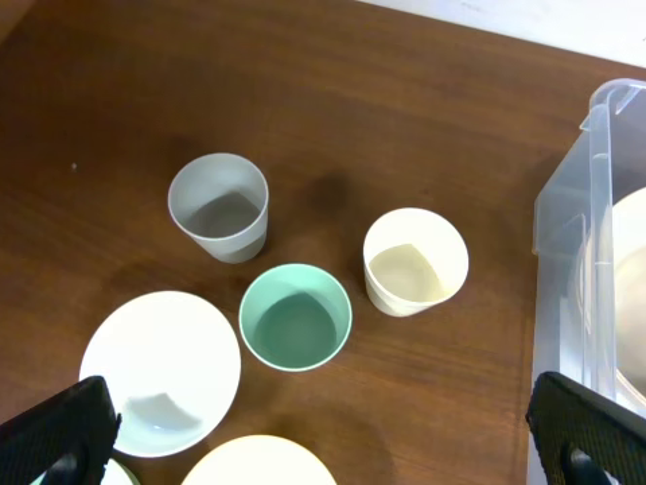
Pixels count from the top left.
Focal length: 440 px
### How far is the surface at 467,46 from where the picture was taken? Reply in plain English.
The range from the camera to the surface at 467,46 is 52.1 cm.

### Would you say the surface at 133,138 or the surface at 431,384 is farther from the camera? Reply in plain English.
Of the surface at 133,138 and the surface at 431,384, the one farther from the camera is the surface at 133,138.

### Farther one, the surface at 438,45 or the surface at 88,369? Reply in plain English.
Comparing the surface at 88,369 and the surface at 438,45, the more distant object is the surface at 438,45.

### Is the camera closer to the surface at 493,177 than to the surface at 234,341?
no

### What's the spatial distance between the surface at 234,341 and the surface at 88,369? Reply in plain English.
The distance separating the surface at 234,341 and the surface at 88,369 is roughly 11.3 cm.

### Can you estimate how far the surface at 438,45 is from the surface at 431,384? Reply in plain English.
Straight-line distance, the surface at 431,384 to the surface at 438,45: 39.1 cm.

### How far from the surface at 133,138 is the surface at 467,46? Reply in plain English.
Straight-line distance, the surface at 467,46 to the surface at 133,138: 40.0 cm.

